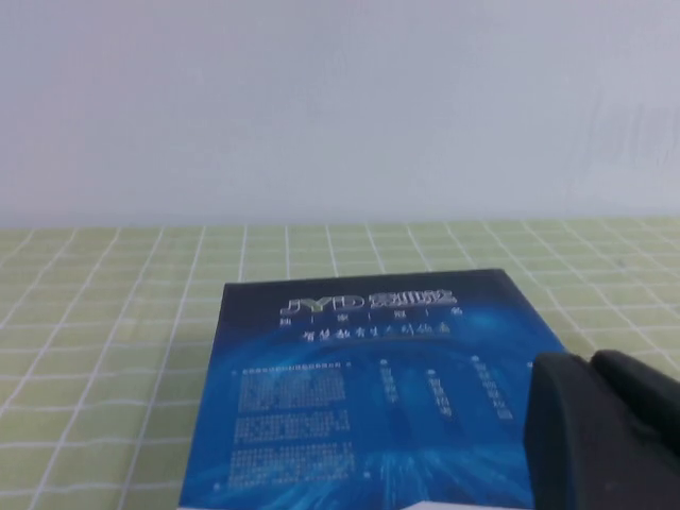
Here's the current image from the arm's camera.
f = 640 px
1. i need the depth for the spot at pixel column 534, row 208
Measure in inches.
Close to 31 inches.
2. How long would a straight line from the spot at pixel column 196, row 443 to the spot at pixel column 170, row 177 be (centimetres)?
I get 46 centimetres.
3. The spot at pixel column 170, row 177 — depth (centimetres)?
72 centimetres or so.
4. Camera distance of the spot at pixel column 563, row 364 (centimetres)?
Around 11 centimetres.
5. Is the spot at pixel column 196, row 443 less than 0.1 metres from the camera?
no
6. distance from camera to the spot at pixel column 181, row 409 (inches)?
The camera is 17 inches from the spot at pixel column 181, row 409.
